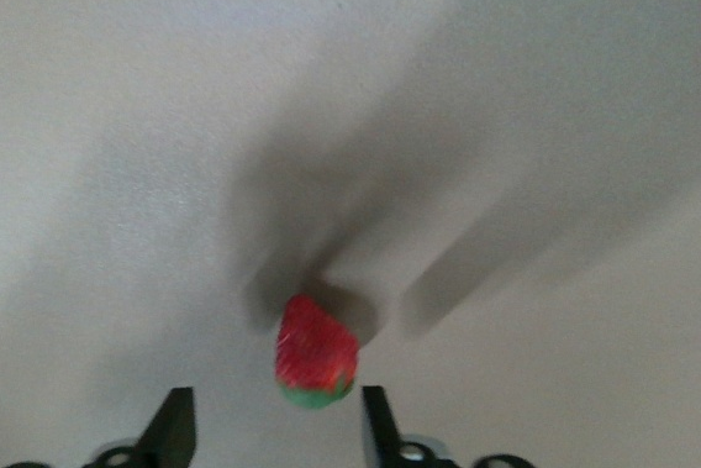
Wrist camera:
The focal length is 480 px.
Question: You're looking through the wrist camera. How would you move to aim straight at the red strawberry, in meters? Just the number. Positive means right and down.
Answer: (0.013, -0.020)

